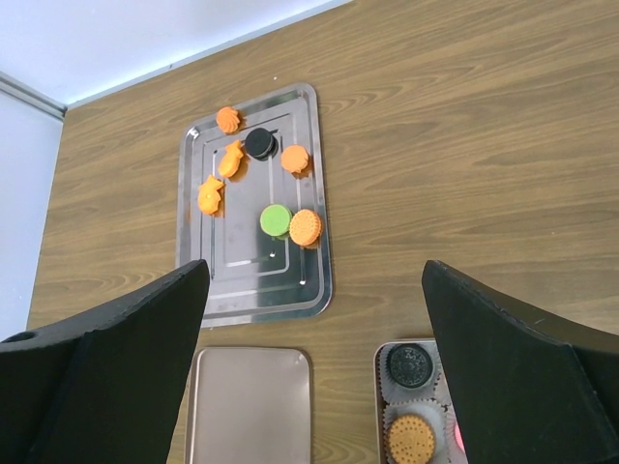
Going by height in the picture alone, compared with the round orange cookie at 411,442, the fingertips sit higher.
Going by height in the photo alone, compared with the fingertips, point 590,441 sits lower.
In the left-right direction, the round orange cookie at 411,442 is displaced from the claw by 10.2 cm to the right.
